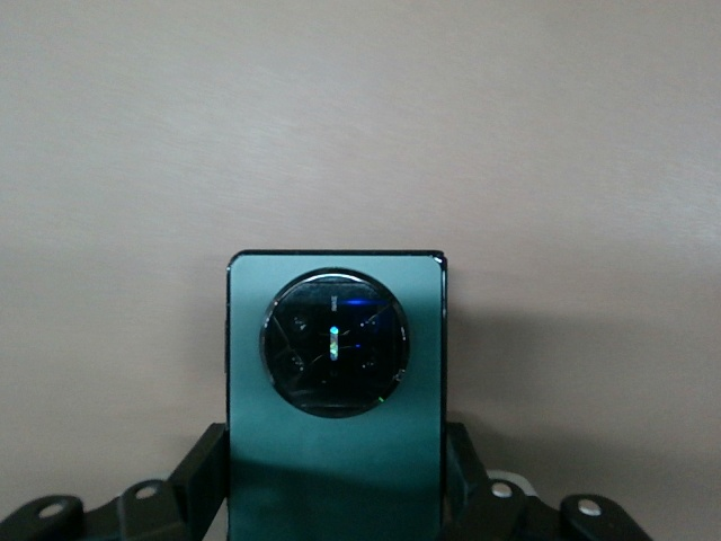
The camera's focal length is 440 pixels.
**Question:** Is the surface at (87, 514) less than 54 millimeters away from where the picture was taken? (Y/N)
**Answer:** N.

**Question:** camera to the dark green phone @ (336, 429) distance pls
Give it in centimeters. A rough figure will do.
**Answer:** 13 centimeters.

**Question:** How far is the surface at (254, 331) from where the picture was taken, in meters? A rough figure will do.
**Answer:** 0.13 meters.

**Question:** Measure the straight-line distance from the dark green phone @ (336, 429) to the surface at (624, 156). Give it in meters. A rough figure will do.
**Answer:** 0.15 meters.

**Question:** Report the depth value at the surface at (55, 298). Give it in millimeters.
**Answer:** 171 millimeters.

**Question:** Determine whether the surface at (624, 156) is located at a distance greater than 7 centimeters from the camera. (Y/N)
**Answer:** Y.

